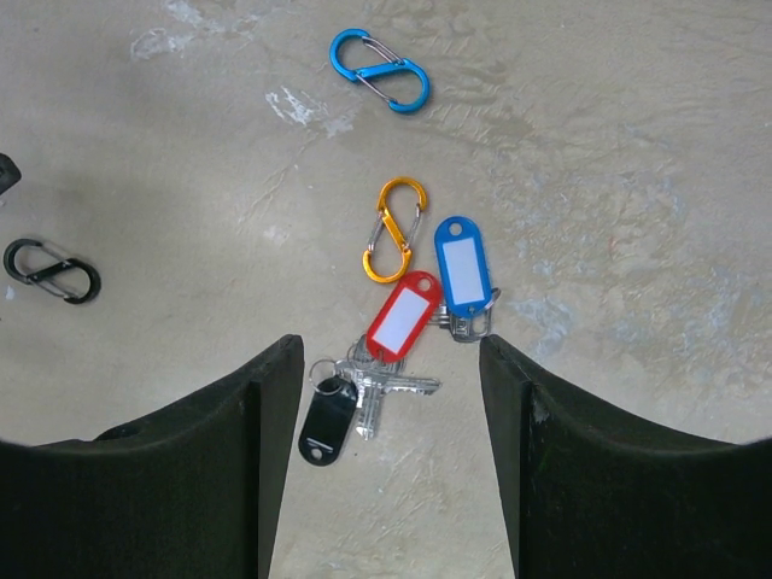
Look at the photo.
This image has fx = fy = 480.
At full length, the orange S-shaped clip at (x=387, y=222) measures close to 5.2 centimetres.
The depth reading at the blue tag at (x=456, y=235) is 22.7 centimetres.
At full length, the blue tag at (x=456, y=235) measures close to 4.7 centimetres.
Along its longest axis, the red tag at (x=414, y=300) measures 4.8 centimetres.
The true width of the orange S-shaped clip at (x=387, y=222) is 1.9 centimetres.
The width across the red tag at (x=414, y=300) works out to 2.2 centimetres.
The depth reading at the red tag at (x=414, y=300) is 22.9 centimetres.
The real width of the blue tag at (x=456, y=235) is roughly 2.2 centimetres.
